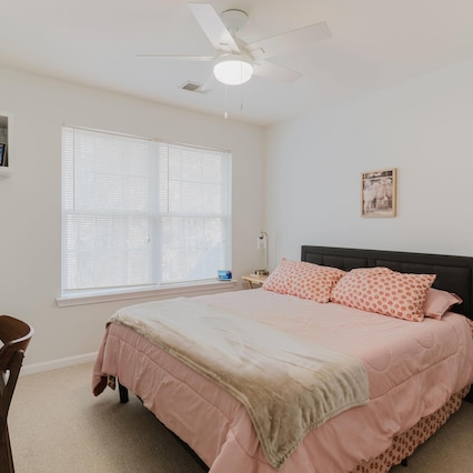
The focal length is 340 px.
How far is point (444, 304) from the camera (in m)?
2.418
